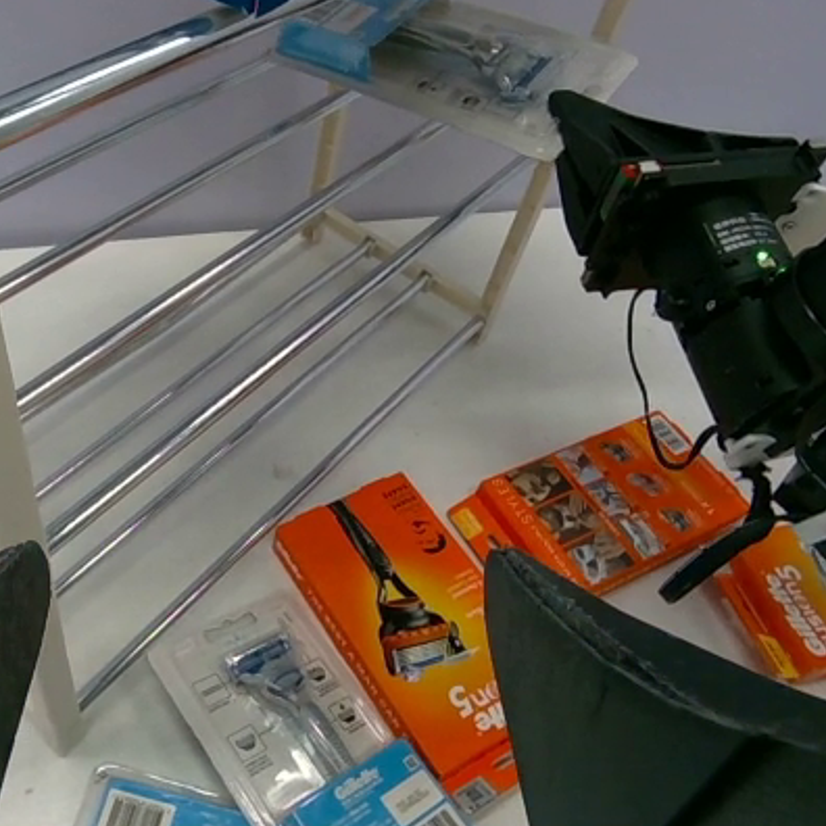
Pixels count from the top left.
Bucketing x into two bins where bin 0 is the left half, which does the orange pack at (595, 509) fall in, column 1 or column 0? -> Column 1.
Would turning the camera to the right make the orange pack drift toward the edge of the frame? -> No.
